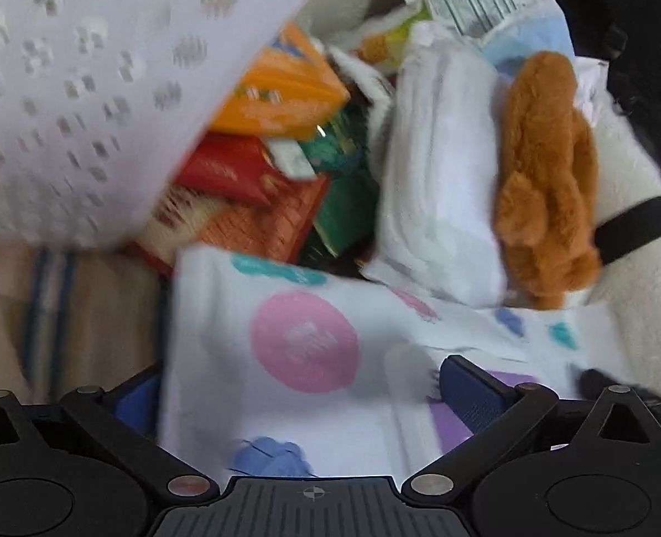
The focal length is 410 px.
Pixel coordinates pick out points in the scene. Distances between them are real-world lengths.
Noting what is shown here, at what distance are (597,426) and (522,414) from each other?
1.9 centimetres

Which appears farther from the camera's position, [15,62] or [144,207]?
[144,207]

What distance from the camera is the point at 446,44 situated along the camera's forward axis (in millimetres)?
237

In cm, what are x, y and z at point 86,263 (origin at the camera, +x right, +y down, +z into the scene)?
(-10.1, -0.2, 15.0)

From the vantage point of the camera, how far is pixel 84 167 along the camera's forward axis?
0.106 m

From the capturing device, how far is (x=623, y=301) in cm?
31.1

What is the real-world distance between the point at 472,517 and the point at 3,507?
7.4 centimetres

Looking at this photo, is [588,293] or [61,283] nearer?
[61,283]

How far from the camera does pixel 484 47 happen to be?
0.843 ft

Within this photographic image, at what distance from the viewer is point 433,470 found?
0.066 m

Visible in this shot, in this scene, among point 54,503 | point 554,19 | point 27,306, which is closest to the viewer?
point 54,503

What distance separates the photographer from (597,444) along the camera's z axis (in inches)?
2.52

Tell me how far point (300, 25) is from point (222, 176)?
21.3cm

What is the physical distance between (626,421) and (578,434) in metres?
0.020

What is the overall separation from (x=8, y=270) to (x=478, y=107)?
0.261 metres

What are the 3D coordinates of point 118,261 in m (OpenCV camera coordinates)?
(-0.091, -0.003, 0.161)

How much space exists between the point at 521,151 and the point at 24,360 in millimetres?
268

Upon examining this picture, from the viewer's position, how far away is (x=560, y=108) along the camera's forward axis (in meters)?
0.218

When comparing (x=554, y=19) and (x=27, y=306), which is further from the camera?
(x=554, y=19)

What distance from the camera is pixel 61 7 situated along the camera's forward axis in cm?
5.7

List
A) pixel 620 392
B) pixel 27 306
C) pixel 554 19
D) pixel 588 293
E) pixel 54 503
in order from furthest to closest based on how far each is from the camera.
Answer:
pixel 588 293, pixel 554 19, pixel 27 306, pixel 620 392, pixel 54 503

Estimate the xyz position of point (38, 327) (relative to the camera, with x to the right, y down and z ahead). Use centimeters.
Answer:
(-10.7, 2.2, 12.4)

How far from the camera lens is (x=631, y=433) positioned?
71 millimetres
